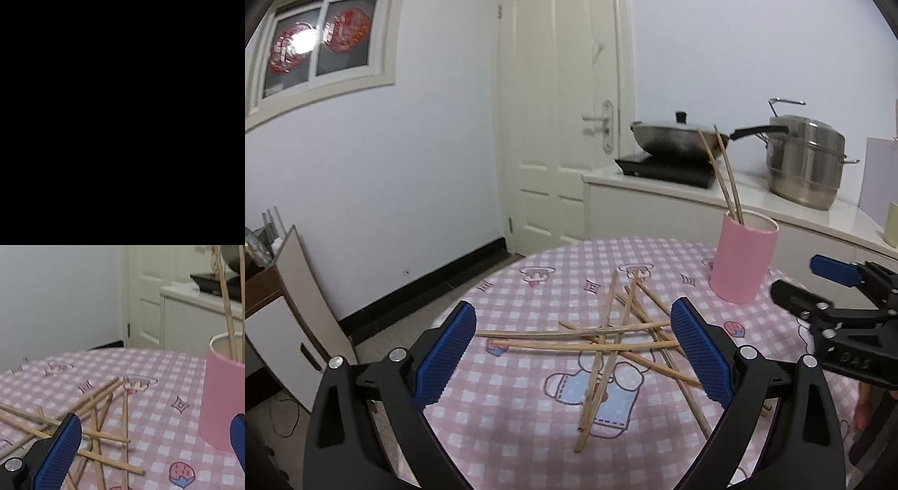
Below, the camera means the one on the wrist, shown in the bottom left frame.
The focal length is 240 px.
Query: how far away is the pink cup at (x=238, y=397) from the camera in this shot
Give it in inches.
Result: Approx. 7.9 in.
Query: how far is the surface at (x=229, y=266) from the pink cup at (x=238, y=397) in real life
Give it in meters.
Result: Approx. 0.536 m.
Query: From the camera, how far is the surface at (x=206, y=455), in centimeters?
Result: Approx. 23.5 cm.
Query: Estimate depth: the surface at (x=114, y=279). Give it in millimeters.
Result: Approx. 1688 mm.
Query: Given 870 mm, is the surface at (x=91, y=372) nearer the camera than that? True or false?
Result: True.
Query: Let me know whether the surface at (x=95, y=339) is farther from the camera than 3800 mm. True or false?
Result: False.
